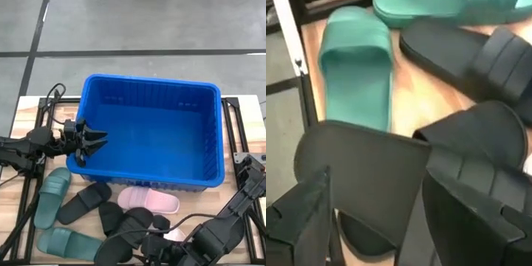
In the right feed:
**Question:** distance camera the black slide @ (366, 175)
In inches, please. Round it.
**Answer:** ~11 in

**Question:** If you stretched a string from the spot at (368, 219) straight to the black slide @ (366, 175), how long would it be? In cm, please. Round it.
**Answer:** ~4 cm

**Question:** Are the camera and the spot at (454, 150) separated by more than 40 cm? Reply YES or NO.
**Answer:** NO

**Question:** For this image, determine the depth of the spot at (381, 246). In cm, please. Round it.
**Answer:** ~30 cm

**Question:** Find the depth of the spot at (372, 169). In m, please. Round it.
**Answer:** ~0.29 m

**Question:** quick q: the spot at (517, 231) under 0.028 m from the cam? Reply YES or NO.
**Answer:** NO

